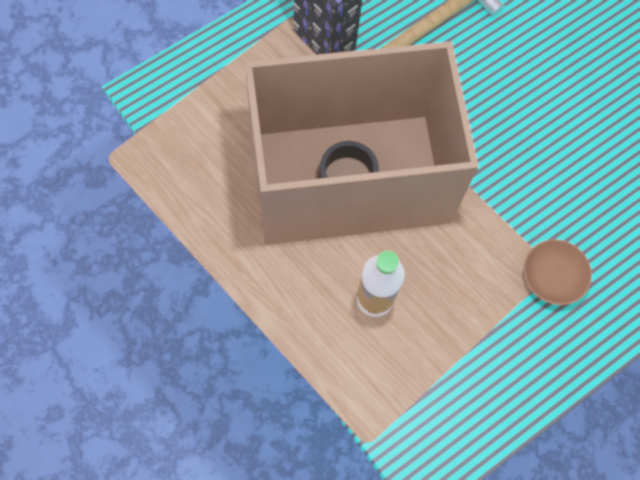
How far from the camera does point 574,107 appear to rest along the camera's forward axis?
1523mm

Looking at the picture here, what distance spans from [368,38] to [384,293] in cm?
51.2

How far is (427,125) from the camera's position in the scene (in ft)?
4.88

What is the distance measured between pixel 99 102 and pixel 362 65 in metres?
1.22

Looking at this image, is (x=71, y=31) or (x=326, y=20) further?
(x=71, y=31)

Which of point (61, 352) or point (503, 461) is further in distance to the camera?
point (61, 352)

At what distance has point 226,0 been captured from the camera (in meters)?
2.46

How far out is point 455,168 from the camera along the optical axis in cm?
123.3

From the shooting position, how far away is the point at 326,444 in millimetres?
2076

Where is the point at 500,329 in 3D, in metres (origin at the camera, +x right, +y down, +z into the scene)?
(0.278, 0.138, 1.389)

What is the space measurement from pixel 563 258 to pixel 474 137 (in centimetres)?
24.9

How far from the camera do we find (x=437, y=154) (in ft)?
4.72

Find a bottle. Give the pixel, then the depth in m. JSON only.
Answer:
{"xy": [380, 284], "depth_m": 1.252}

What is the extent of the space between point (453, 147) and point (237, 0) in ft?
4.34

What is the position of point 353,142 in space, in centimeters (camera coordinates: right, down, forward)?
(5.3, -15.5, 142.7)

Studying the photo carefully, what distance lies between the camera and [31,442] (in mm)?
2054

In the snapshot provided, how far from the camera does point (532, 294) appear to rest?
4.625ft

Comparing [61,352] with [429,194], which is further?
[61,352]
